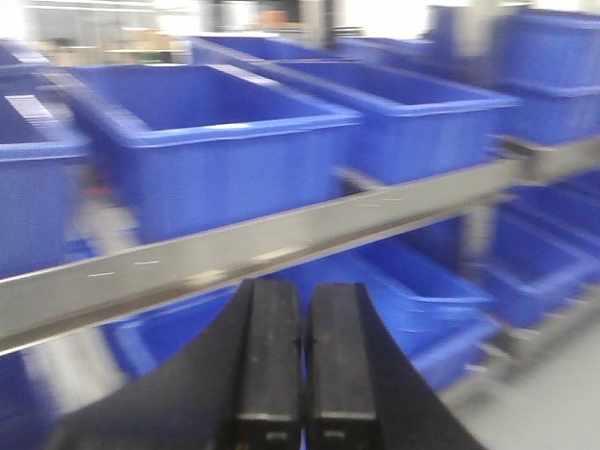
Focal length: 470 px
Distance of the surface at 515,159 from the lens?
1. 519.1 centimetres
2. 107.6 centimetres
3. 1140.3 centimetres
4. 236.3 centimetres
2
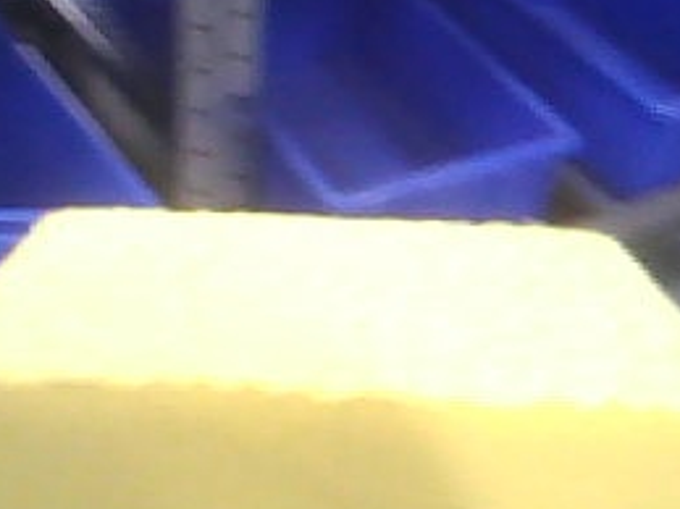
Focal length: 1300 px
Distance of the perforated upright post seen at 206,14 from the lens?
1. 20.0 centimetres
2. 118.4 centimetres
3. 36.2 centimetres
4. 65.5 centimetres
2
